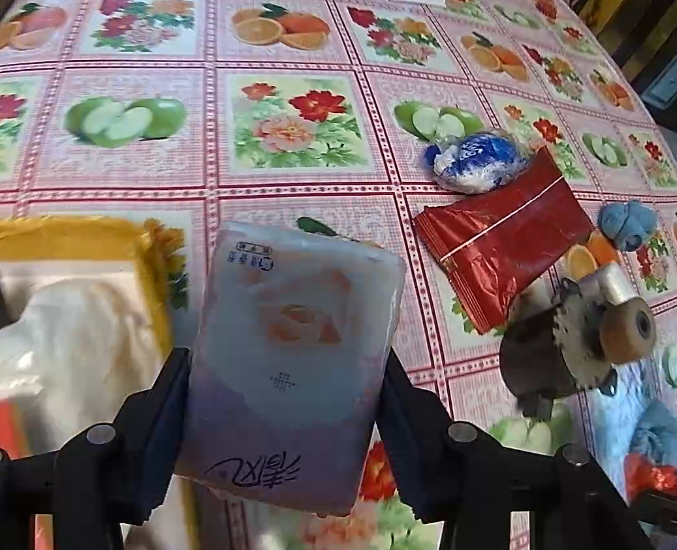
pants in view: No
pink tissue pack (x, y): column 294, row 359
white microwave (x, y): No white microwave in this image
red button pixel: No red button in view
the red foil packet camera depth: 24.6 cm
